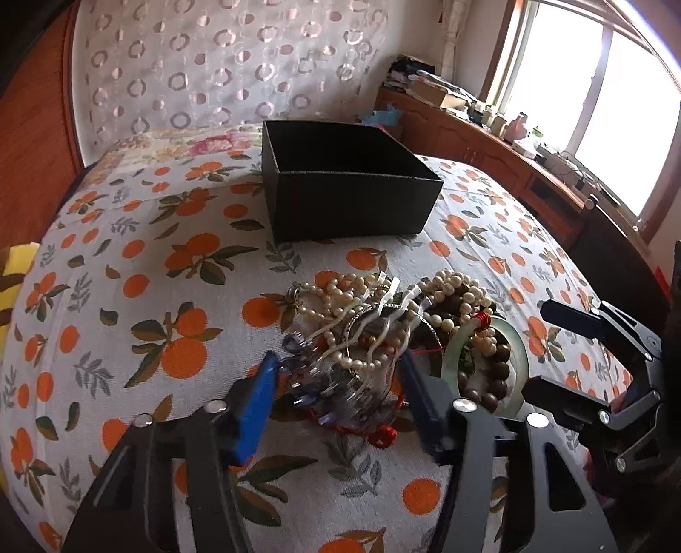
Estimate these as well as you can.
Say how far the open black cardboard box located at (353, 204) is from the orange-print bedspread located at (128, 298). I'd say 0.17 meters.
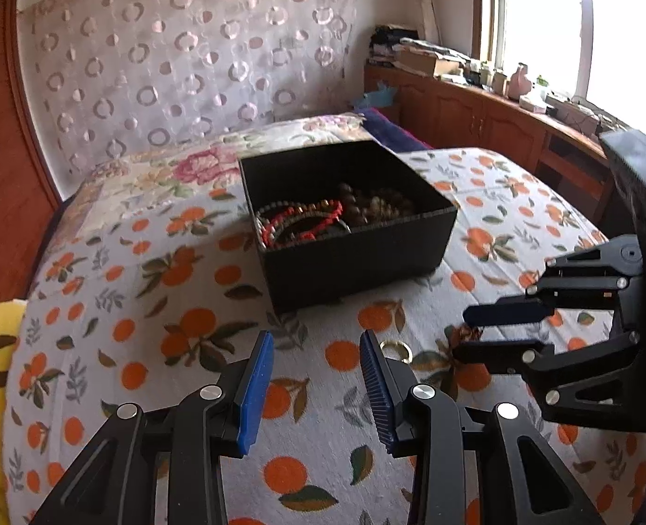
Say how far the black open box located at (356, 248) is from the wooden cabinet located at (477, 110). I'd say 1.52 meters.
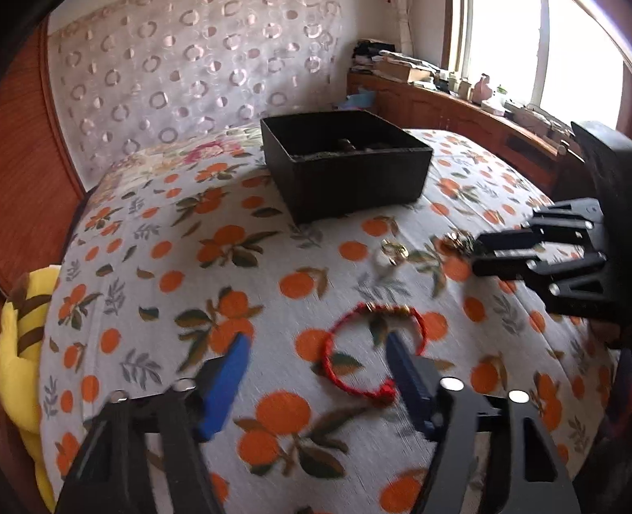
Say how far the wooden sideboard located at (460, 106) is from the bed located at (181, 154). I'd say 1.53 meters.
